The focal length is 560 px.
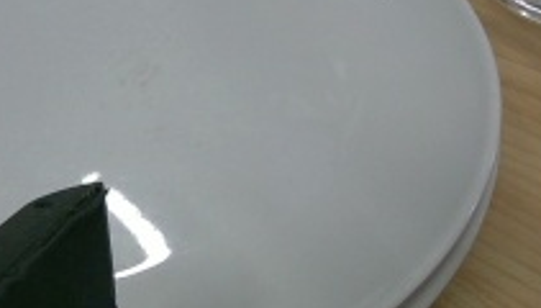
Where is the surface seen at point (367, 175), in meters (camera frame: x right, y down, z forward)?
(0.025, 0.006, 0.141)

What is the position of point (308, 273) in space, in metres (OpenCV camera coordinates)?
(0.009, 0.027, 0.125)

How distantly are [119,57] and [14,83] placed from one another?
31mm

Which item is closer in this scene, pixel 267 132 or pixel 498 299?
pixel 498 299

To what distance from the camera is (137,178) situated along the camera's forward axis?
14.6 centimetres

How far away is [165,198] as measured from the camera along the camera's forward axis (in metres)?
0.14

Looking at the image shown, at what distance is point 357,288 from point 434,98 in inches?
2.40

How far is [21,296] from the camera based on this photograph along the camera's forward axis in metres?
0.07

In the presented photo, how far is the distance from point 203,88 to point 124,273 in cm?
6.2

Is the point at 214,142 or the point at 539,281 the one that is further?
the point at 214,142

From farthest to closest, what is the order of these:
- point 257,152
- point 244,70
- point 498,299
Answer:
point 244,70 > point 257,152 > point 498,299

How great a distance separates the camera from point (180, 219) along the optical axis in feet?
0.45

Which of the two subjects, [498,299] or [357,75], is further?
[357,75]

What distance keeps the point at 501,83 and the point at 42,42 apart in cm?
14.7

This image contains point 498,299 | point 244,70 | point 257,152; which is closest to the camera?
point 498,299

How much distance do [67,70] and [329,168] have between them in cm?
8.5

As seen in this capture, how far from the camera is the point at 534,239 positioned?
140mm

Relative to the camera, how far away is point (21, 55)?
0.571 feet

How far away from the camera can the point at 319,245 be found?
130 millimetres

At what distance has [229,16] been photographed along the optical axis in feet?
0.61

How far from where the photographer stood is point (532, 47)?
19.1cm

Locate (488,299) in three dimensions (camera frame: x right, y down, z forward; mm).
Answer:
(53, 35, 130)

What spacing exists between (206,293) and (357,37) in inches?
3.71
